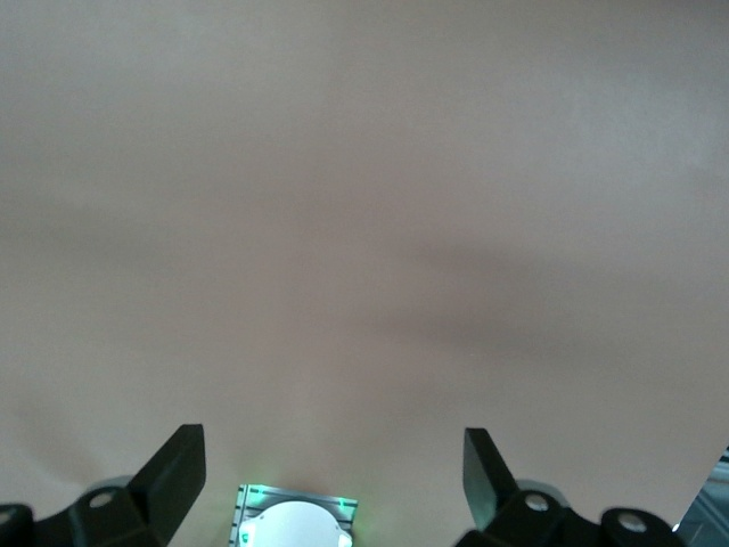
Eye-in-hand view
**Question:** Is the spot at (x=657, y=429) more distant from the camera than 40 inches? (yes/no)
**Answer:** no

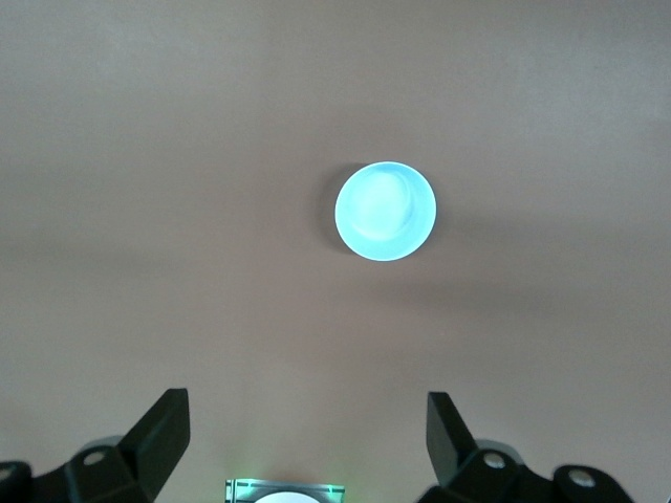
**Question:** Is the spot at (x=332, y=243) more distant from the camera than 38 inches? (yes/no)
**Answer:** no

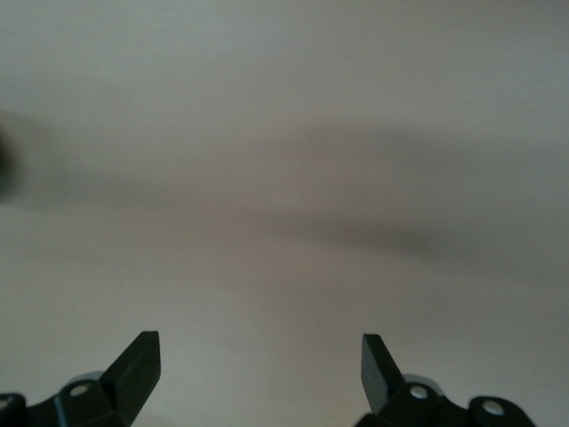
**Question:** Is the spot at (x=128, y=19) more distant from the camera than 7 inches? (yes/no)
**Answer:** yes

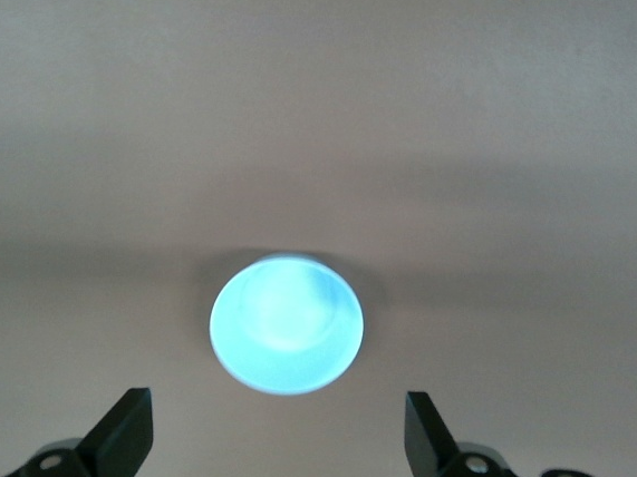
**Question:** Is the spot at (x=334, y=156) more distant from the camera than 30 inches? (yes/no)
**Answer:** no

